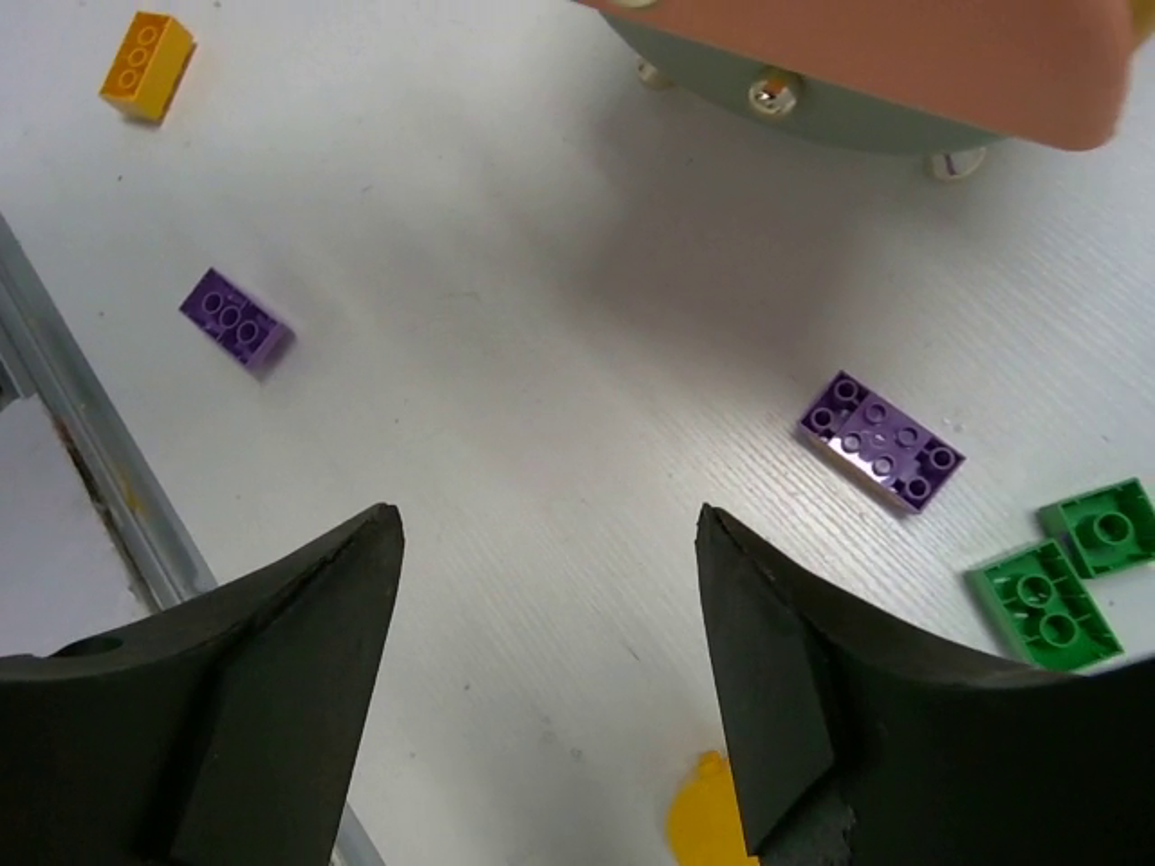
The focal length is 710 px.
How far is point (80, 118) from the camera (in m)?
0.48
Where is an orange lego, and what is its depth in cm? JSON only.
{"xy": [154, 53], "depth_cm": 44.8}
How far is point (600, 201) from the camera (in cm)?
37.7
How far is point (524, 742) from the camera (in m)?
0.33
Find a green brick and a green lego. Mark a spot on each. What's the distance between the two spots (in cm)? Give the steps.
Green brick: at (1033, 590), depth ≈ 28.4 cm
Green lego: at (1105, 527), depth ≈ 28.1 cm
Offset in the image plane ≈ 3.7 cm
Depth offset = 28.4 - 28.1 = 0.3 cm
Distance = sqrt(offset in the image plane^2 + depth offset^2) = sqrt(3.7^2 + 0.3^2) = 3.7 cm
